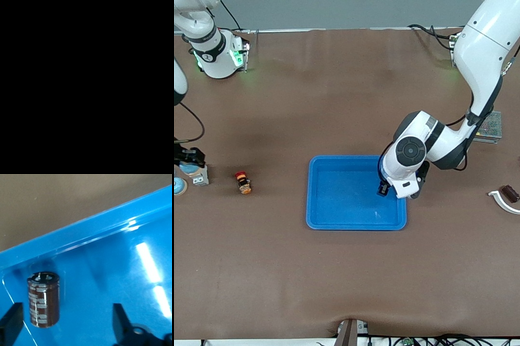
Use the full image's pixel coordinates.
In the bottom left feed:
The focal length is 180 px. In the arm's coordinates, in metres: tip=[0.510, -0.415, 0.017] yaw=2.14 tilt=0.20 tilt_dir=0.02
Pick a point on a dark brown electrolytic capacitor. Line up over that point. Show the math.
Dark brown electrolytic capacitor: pixel (43, 300)
Spot straight below the gripper: (70, 303)
Gap right in the picture ≈ -0.017 m
Gap up in the picture ≈ 0.023 m
Picture right, in the arm's axes = (cos(yaw), sin(yaw)) = (cos(2.14), sin(2.14)) = (-0.539, 0.842)
Picture up, in the arm's axes = (-sin(yaw), cos(yaw)) = (-0.842, -0.539)
Move = gap right · picture right + gap up · picture up = -0.017 · (-0.539, 0.842) + 0.023 · (-0.842, -0.539) = (-0.010, -0.027) m
New position = tip + move = (0.510, -0.415) + (-0.010, -0.027) = (0.500, -0.442) m
Distance to move = √((-0.010)² + (-0.027)²) = 0.029 m
Lined up before moving (within 0.02 m)? 0.029 ≥ 0.02, so no
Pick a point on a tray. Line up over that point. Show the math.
Tray: pixel (151, 227)
Spot straight below the gripper: (70, 303)
Gap right in the picture ≈ 0.073 m
Gap up in the picture ≈ 0.078 m
Picture right, in the arm's axes = (cos(yaw), sin(yaw)) = (cos(2.14), sin(2.14)) = (-0.539, 0.842)
Picture up, in the arm's axes = (-sin(yaw), cos(yaw)) = (-0.842, -0.539)
Move = gap right · picture right + gap up · picture up = 0.073 · (-0.539, 0.842) + 0.078 · (-0.842, -0.539) = (-0.105, 0.019) m
New position = tip + move = (0.510, -0.415) + (-0.105, 0.019) = (0.405, -0.396) m
Distance to move = √((-0.105)² + 0.019²) = 0.107 m
Lined up before moving (within 0.02 m)? 0.107 ≥ 0.02, so no
